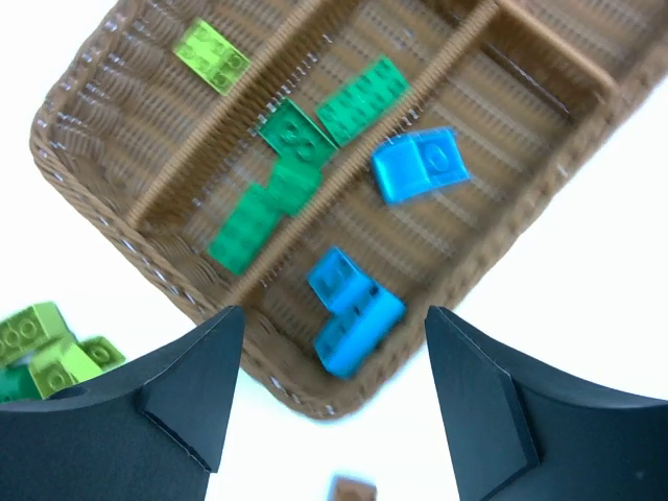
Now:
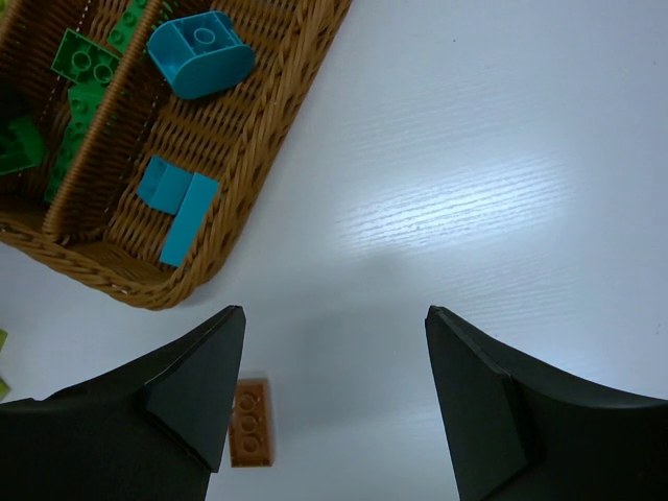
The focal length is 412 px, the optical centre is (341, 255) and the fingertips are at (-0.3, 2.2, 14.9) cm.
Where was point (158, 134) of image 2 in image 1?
[340, 219]
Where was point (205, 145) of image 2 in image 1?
[388, 248]
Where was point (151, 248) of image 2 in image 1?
[303, 334]
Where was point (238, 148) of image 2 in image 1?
[448, 281]
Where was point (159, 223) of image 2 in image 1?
[315, 314]
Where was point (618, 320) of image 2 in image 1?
out of view
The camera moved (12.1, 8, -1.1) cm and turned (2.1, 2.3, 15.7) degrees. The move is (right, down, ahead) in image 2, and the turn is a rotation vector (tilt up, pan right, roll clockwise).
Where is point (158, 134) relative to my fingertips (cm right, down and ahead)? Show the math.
Same point in image 1: (340, 219)
Lens distortion: small
With the camera's turn undone = (340, 219) rotated by (-2.1, -2.3, -15.7) degrees = (316, 238)
Disparity in x = 316 - 158 = 158 px
Pixels from centre = 316 - 341 = -25 px
Depth = (focal length × move right - pixels from centre × move ahead) / disparity = (412 × 12.1 - (-25) × (-1.1)) / 158 = (4985.2 - 27.5) / 158 = 4957.7 / 158 = 31.4 cm
Right of the camera ≈ -14.1 cm
Down from the camera ≈ -9.4 cm
Offset = (right, down, depth) - fingertips = (-14.1, -9.4, 31.4) - (-0.3, 2.2, 14.9) = (-13.8, -11.6, 16.5) cm
Would closing now pinch that exact spot? no
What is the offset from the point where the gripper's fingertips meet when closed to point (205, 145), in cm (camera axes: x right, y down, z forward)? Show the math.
Same point in image 1: (388, 248)
Lens distortion: small
With the camera's turn undone = (388, 248) rotated by (-2.1, -2.3, -15.7) degrees = (370, 253)
Disparity in x = 370 - 205 = 165 px
Pixels from centre = 370 - 341 = 29 px
Depth = (focal length × move right - pixels from centre × move ahead) / disparity = (412 × 12.1 - 29 × (-1.1)) / 165 = (4985.2 - (-31.9)) / 165 = 5017.1 / 165 = 30.4 cm
Right of the camera = (x - centre x) × depth / focal length = (205 - 341) × 30.4 / 412 = -10.0 cm
Down from the camera = (y - centre y) × depth / focal length = (145 - 255) × 30.4 / 412 = -8.1 cm
Offset = (right, down, depth) - fingertips = (-10.0, -8.1, 30.4) - (-0.3, 2.2, 14.9) = (-9.7, -10.3, 15.5) cm
Would closing now pinch that exact spot? no
